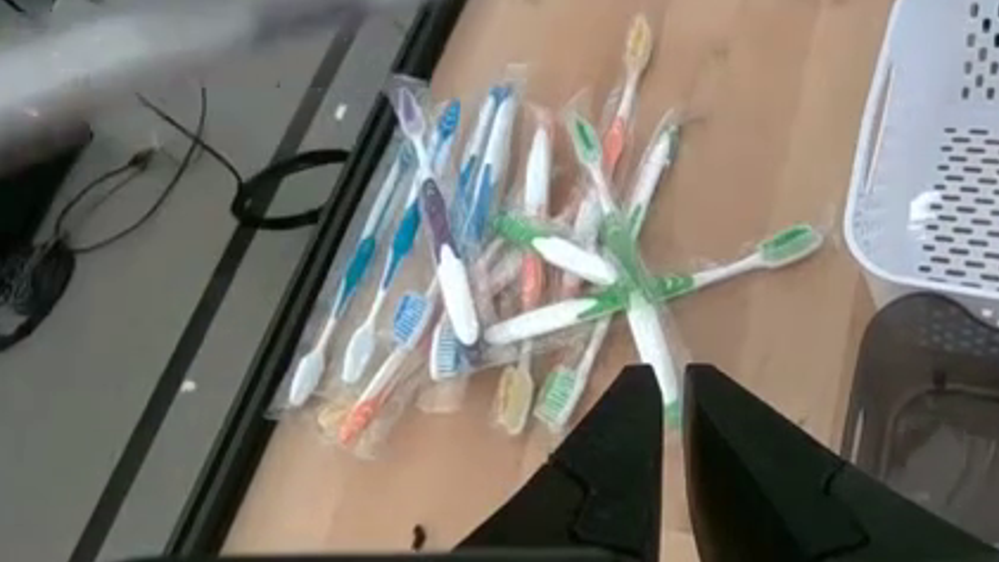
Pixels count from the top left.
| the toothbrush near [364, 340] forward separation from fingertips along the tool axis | 27 cm |
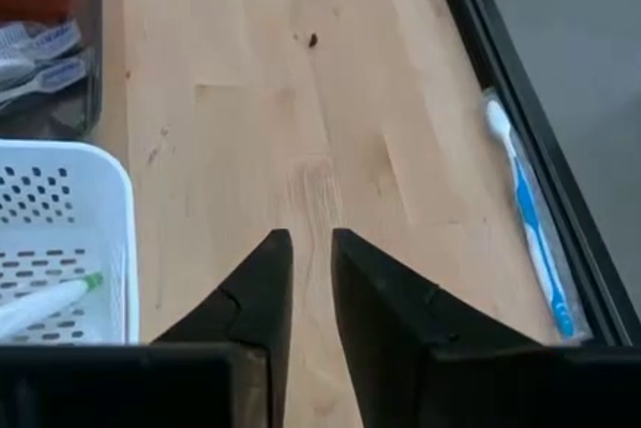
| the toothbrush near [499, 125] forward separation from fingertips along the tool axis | 27 cm |
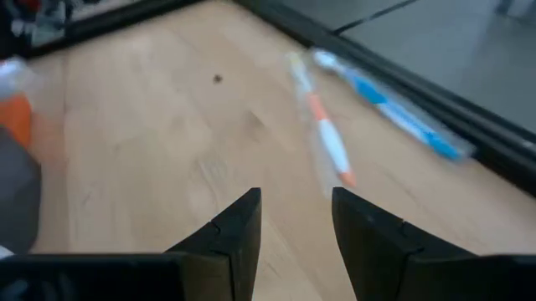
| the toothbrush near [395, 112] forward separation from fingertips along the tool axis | 15 cm |
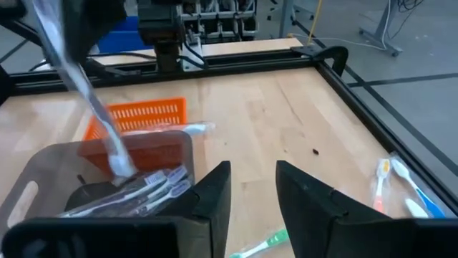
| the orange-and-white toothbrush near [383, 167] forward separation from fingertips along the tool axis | 21 cm |
